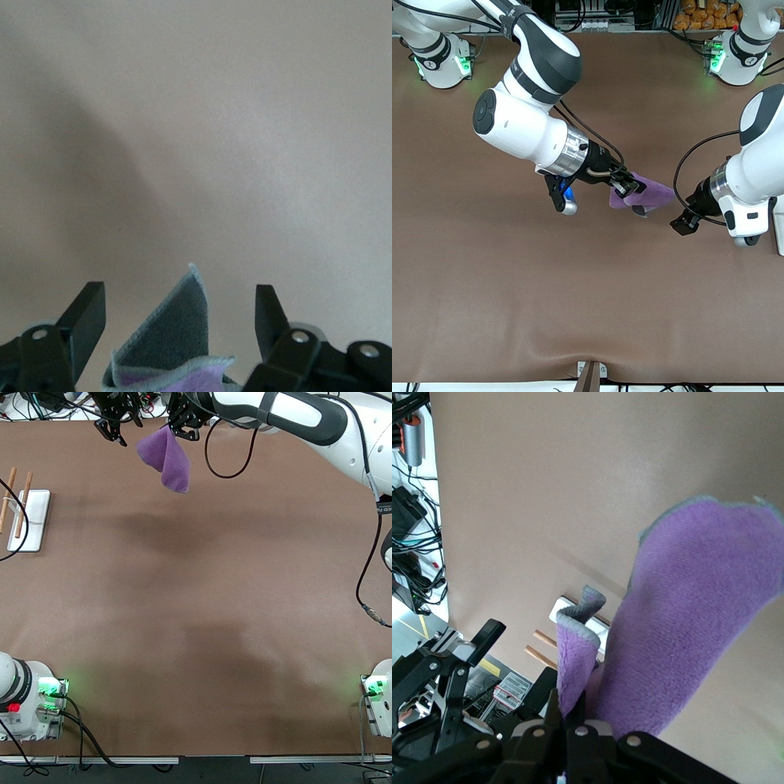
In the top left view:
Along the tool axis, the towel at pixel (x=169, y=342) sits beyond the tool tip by 19 millimeters.
